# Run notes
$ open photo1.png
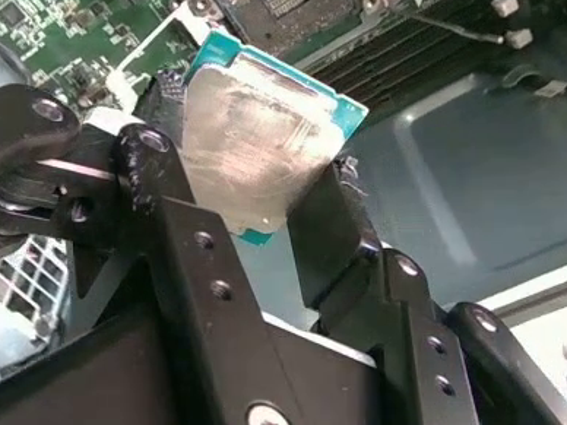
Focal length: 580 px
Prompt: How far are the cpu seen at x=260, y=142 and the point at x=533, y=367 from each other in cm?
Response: about 7.5 cm

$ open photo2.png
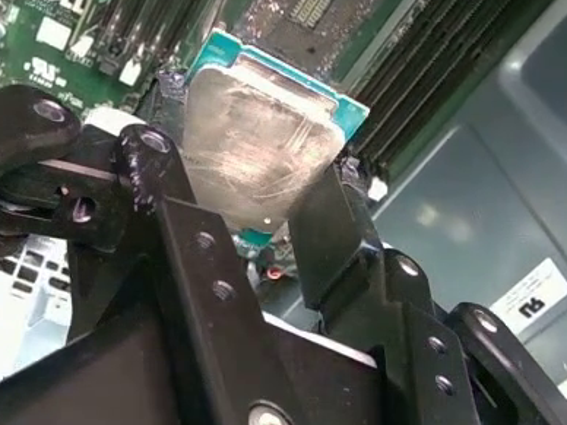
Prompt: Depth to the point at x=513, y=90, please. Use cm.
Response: about 26.7 cm

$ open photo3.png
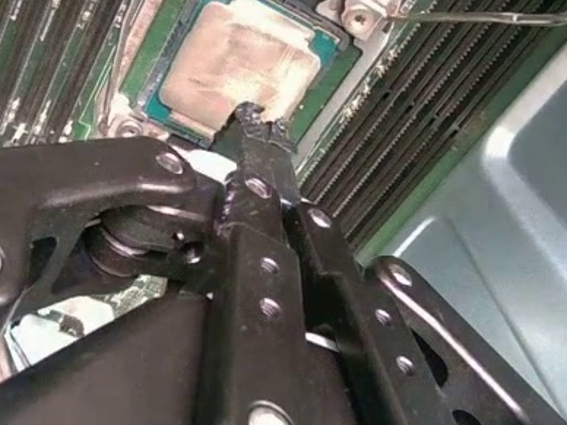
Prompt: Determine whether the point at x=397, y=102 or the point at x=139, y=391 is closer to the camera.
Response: the point at x=139, y=391

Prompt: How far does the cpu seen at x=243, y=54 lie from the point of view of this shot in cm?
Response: about 18.1 cm

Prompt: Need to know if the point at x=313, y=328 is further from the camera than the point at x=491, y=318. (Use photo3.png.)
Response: no

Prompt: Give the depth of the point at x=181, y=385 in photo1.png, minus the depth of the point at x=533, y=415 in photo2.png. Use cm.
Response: -3.4 cm

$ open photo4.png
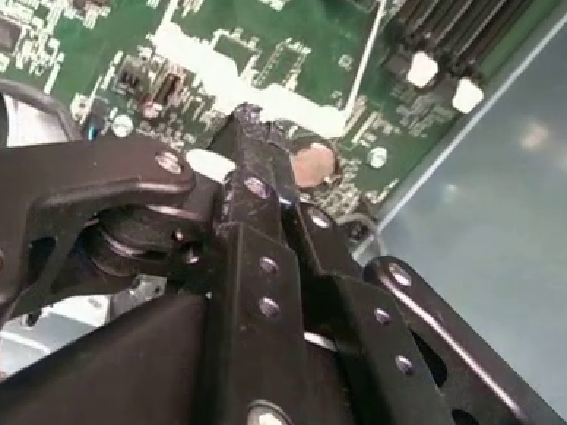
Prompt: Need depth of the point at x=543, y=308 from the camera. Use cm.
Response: about 23.6 cm

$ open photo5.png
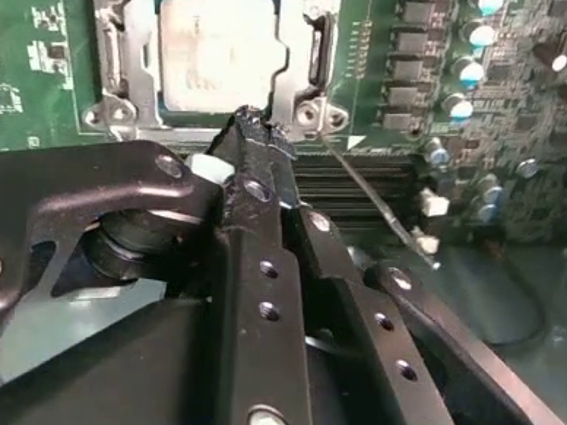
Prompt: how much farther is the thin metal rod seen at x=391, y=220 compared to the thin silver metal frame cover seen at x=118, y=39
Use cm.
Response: about 5.9 cm

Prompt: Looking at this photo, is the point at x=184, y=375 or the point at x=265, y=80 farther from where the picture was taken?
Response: the point at x=265, y=80

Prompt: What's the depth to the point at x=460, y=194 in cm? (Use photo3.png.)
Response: about 22.0 cm

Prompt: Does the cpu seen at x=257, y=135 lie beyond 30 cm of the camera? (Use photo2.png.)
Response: no

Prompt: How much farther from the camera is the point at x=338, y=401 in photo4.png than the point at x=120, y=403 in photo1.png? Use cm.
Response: 2.0 cm

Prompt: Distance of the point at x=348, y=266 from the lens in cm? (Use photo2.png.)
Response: about 12.8 cm

